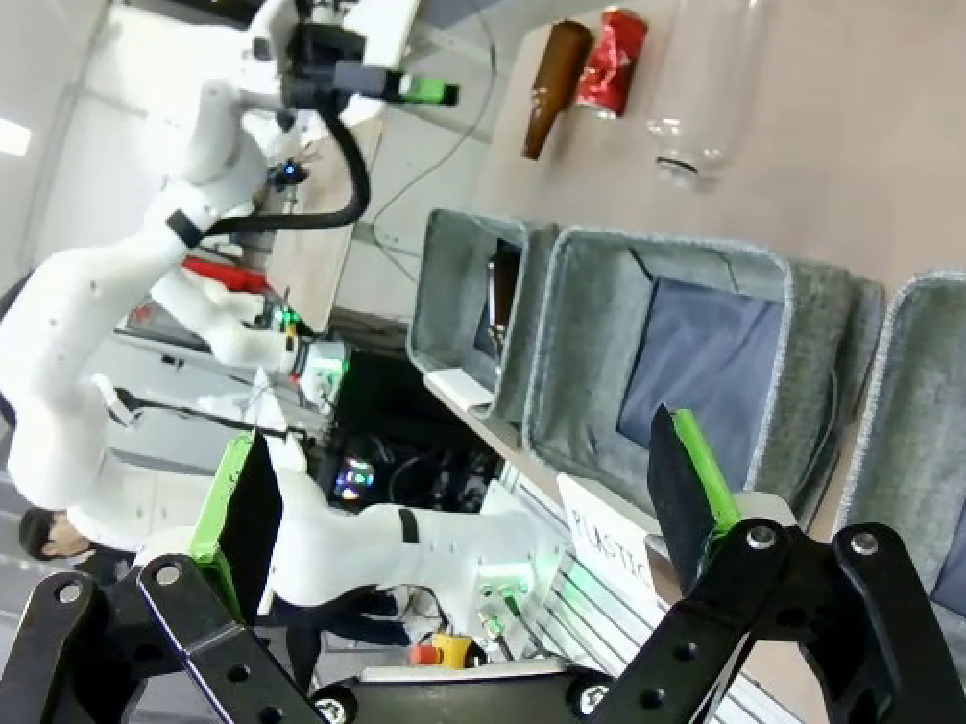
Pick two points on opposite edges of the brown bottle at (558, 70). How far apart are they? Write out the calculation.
Physical size ~ 19.7 cm
Edge pixels: (530, 157), (575, 22)
Apparent size = sqrt((575 - 530)**2 + (157 - 22)**2) = 142 px
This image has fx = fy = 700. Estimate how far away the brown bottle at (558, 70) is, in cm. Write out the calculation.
Distance from the camera = focal length * physical size / apparent size = 700 * 19.7 / 142 = 97.1 cm
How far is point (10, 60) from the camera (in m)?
3.406
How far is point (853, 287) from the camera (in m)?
0.427
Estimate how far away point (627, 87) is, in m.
0.786
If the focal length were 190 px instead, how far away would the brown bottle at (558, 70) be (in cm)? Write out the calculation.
Distance from the camera = focal length * physical size / apparent size = 190 * 19.7 / 142 = 26.4 cm
